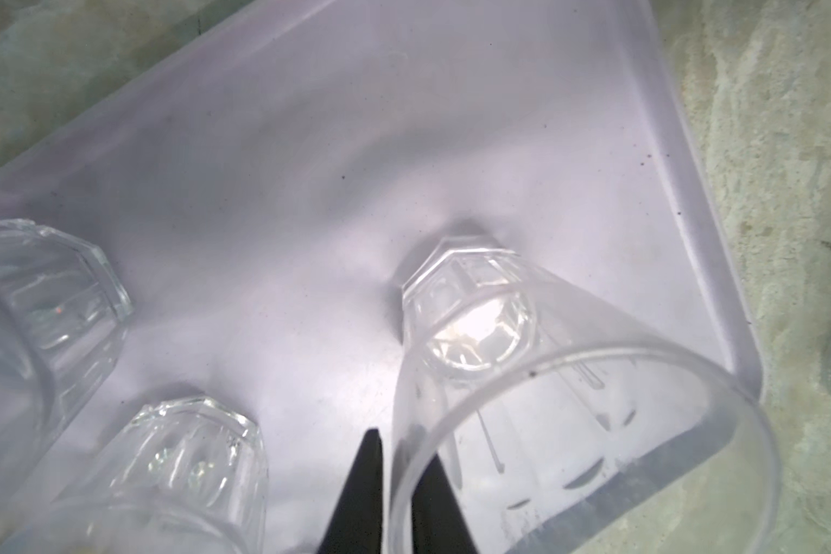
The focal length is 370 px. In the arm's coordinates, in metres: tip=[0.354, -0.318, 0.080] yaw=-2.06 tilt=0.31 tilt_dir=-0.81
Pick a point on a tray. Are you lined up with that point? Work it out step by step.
Tray: pixel (442, 88)
Going straight down, the gripper lands at: (370, 333)
Offset right in the image ~ 0.029 m
Offset up in the image ~ 0.096 m
Image right, in the arm's axes = (cos(yaw), sin(yaw)) = (cos(-2.06), sin(-2.06)) = (-0.470, -0.883)
Image up, in the arm's axes = (-sin(yaw), cos(yaw)) = (0.883, -0.470)
Move = offset right * image right + offset up * image up = 0.029 * (-0.470, -0.883) + 0.096 * (0.883, -0.470) = (0.071, -0.071) m
New position = tip + move = (0.354, -0.318) + (0.071, -0.071) = (0.425, -0.389) m
Distance to move = sqrt(0.071**2 + (-0.071)**2) = 0.100 m
Lined up (within 0.02 m)? 0.100 >= 0.02, so no
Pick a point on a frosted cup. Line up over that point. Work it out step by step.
Frosted cup: pixel (4, 308)
Going straight down, the gripper lands at: (370, 333)
Offset right in the image ~ -0.094 m
Offset up in the image ~ 0.035 m
Image right, in the arm's axes = (cos(yaw), sin(yaw)) = (cos(-2.06), sin(-2.06)) = (-0.470, -0.883)
Image up, in the arm's axes = (-sin(yaw), cos(yaw)) = (0.883, -0.470)
Move = offset right * image right + offset up * image up = -0.094 * (-0.470, -0.883) + 0.035 * (0.883, -0.470) = (0.075, 0.067) m
New position = tip + move = (0.354, -0.318) + (0.075, 0.067) = (0.429, -0.251) m
Distance to move = sqrt(0.075**2 + 0.067**2) = 0.101 m
Lined up before moving (within 0.02 m)? 0.101 >= 0.02, so no
